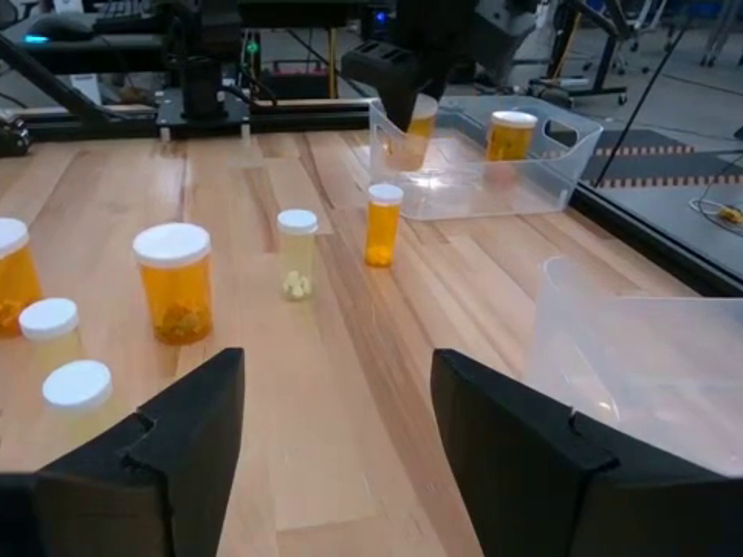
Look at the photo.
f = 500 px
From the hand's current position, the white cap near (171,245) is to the left.
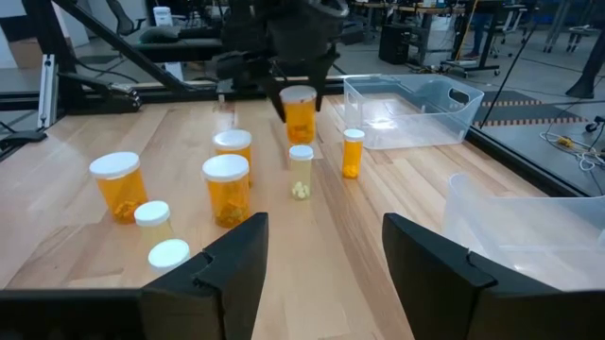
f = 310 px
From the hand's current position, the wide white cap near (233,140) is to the left.
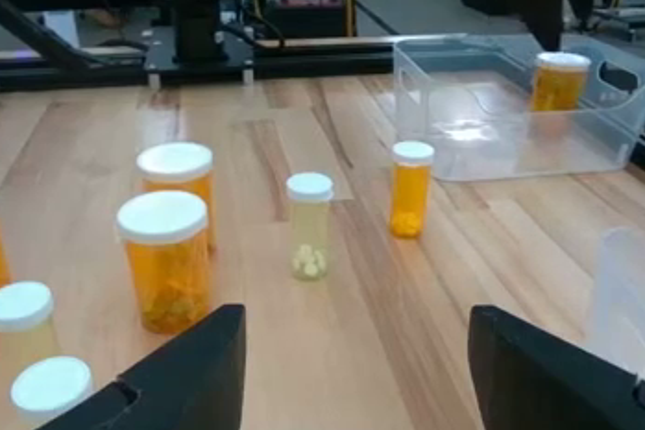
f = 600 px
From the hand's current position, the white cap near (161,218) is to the left.
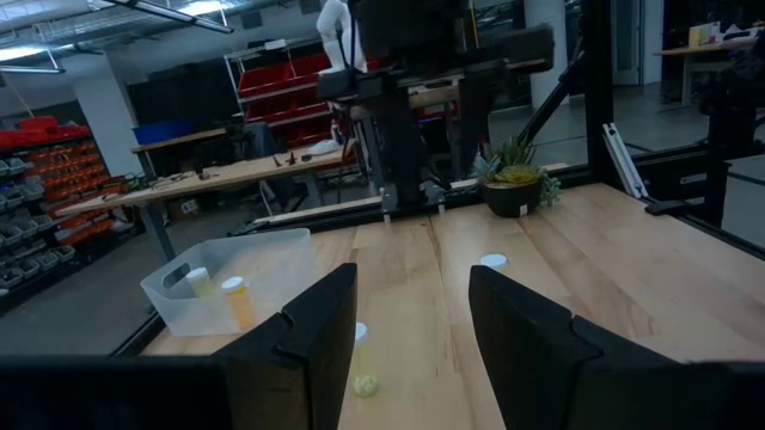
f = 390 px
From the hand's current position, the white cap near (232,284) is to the left.
